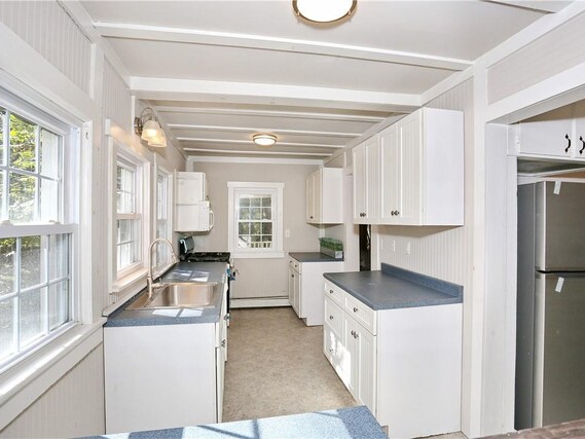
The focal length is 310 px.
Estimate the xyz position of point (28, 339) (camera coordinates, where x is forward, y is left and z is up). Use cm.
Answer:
(130, 106, -48)

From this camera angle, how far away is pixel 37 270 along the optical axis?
1367 millimetres

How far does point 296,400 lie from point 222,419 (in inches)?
23.6

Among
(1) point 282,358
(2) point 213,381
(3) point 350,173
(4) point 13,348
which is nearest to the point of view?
(4) point 13,348

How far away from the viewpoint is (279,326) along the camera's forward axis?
4.25 meters

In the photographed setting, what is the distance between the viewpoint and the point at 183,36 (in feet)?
5.61

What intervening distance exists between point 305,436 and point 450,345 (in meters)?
1.70

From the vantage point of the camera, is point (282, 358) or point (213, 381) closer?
point (213, 381)

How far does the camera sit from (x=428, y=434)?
2085 mm

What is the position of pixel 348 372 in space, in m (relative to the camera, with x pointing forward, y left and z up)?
(2.53, -0.45, -1.25)

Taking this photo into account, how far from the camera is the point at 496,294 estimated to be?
1.92 meters

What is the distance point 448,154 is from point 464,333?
1.23m

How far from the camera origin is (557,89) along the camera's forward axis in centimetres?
145

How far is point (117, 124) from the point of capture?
6.72 feet

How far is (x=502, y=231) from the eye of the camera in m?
1.94

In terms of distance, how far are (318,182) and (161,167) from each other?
6.92 feet

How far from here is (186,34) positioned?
170 centimetres

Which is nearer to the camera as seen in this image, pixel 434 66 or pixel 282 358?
pixel 434 66

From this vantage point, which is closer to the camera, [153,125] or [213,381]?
[213,381]

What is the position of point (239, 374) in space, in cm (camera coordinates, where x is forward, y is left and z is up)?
(295, 50, -145)

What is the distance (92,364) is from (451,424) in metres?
2.28

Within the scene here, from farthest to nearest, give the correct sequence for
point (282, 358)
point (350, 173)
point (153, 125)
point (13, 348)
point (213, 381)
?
point (350, 173) → point (282, 358) → point (153, 125) → point (213, 381) → point (13, 348)

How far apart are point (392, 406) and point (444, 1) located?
7.65ft
